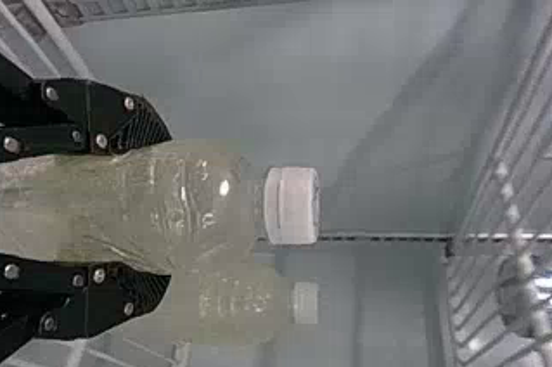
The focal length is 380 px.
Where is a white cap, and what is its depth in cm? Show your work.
Pixel: (293, 182)
Opposite edges: (291, 167), (291, 243)
Span in pixels = 243 − 167 = 76 px
True span ≈ 2.9 cm
Distance from the camera = focal length × true span ÷ span in pixels = 380 × 2.9 ÷ 76 = 14.5 cm
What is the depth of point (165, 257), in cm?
13.4
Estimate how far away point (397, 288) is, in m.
0.421
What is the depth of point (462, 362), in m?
0.341
